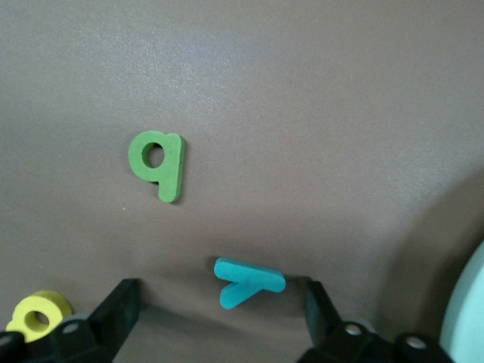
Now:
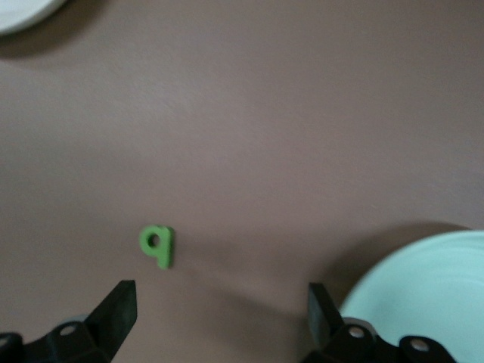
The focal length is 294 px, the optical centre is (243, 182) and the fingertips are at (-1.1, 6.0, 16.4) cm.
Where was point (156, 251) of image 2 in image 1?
[156, 172]
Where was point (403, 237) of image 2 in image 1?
out of view
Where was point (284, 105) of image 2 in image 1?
out of view
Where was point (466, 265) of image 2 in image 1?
out of view
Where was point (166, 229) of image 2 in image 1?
[177, 136]
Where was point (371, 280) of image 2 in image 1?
out of view
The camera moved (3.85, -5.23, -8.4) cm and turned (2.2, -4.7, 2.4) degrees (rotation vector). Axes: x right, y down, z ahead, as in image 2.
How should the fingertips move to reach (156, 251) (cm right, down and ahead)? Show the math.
In image 1: (156, 172)
Lens distortion: small
Without the rotation = (156, 172) rotated by (-2.2, 4.7, -2.4) degrees = (182, 186)
Disparity in y = 186 - 251 = -65 px
Pixels from centre = 186 - 182 = 4 px
Depth = (focal length × move down - pixels from centre × move ahead) / disparity = (294 × (-5.23) - 4 × (-8.4)) / (-65) = (-1537.62 - (-33.6)) / (-65) = -1504.02 / (-65) = 23.1 cm
Right of the camera = (x - centre x) × depth / focal length = (156 - 243) × 23.1 / 294 = -6.8 cm
Down from the camera = (y - centre y) × depth / focal length = (251 - 182) × 23.1 / 294 = 5.4 cm
From the fingertips = (right, down, depth) - fingertips = (-6.8, 5.4, 23.1) - (-1.1, 6.0, 16.4) = (-5.7, -0.6, 6.7) cm
Would closing now pinch that exact spot? no
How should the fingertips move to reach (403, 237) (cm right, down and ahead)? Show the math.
In image 1: out of view, so can't triangulate
Depth by eye ≈ 22.1 cm
Right of the camera = (x - centre x) × depth / focal length = (403 - 243) × 22.1 / 294 = 12.0 cm
Down from the camera = (y - centre y) × depth / focal length = (237 - 182) × 22.1 / 294 = 4.1 cm
From the fingertips = (right, down, depth) - fingertips = (12.0, 4.1, 22.1) - (-1.1, 6.0, 16.4) = (13.1, -1.9, 5.7) cm
Would closing now pinch that exact spot? no
